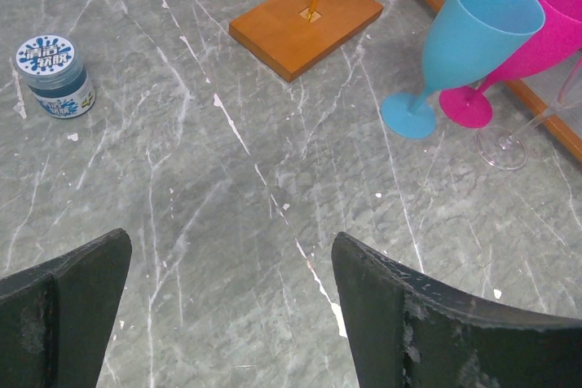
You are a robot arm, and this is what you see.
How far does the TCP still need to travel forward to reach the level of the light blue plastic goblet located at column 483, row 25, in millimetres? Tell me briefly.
227 millimeters from the fingertips.
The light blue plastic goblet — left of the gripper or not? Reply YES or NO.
NO
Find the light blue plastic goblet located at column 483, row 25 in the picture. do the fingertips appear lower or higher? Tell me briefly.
The fingertips are lower in the picture.
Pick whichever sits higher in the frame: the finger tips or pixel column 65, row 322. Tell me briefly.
The finger tips are higher in the frame.
